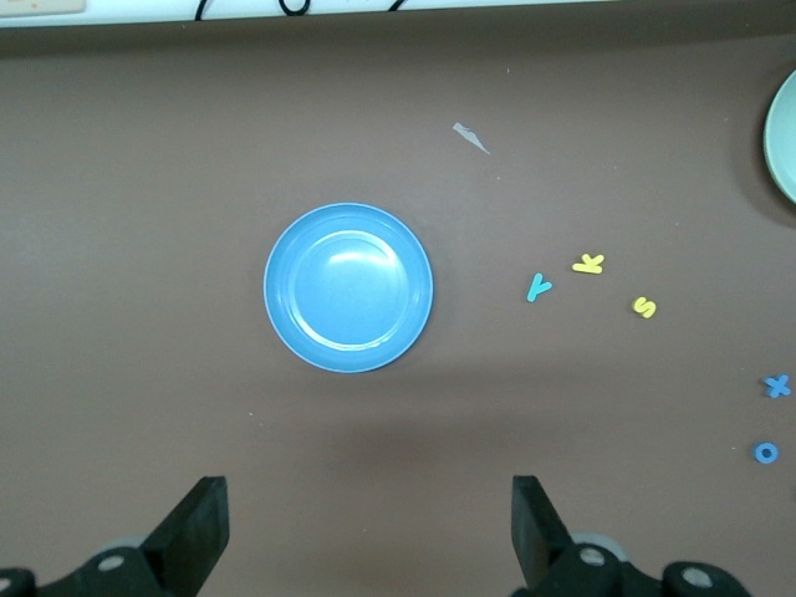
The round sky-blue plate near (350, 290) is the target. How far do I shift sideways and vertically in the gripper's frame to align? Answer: 0.052 meters left, 0.042 meters up
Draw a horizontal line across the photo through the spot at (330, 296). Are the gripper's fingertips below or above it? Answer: below
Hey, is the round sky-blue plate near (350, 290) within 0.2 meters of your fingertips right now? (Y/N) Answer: N
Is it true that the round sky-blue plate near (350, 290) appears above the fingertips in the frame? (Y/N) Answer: Y
